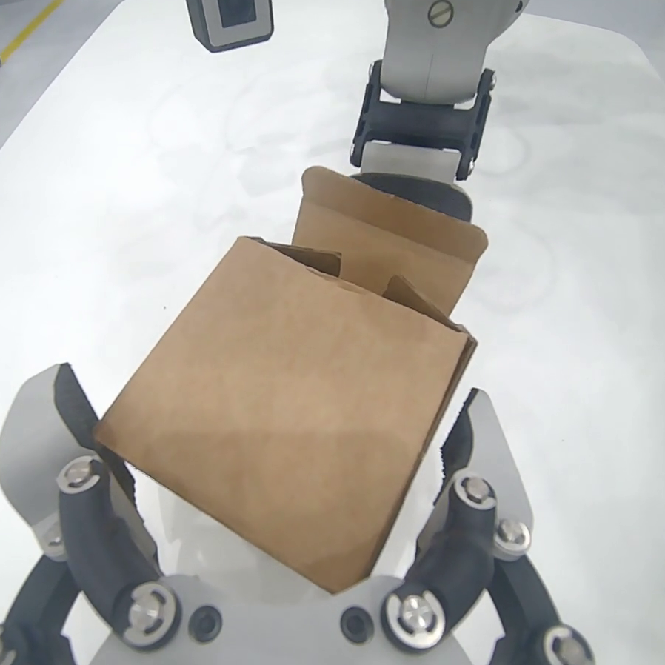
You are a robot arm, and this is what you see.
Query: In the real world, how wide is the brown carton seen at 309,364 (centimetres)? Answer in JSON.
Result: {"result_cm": 8}
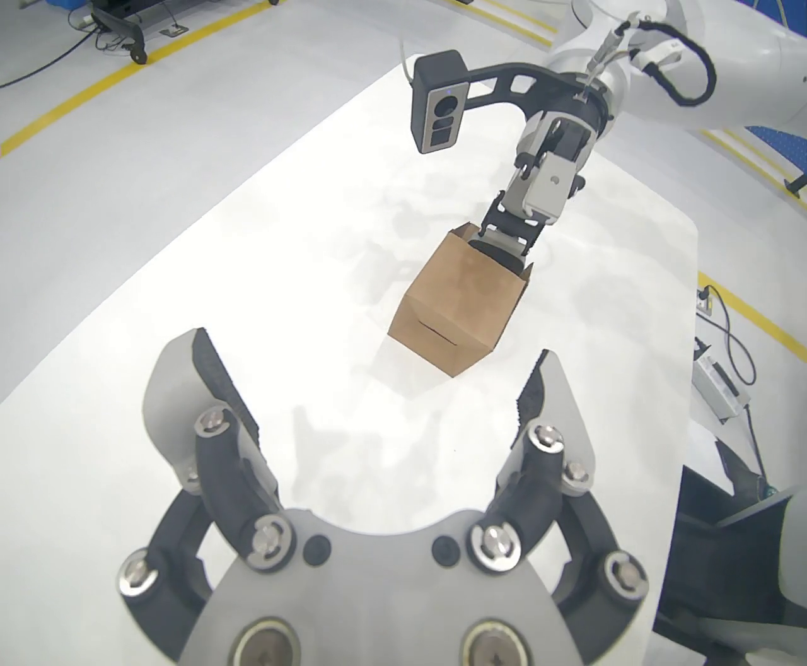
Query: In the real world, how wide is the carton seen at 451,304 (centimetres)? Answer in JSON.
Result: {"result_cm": 8}
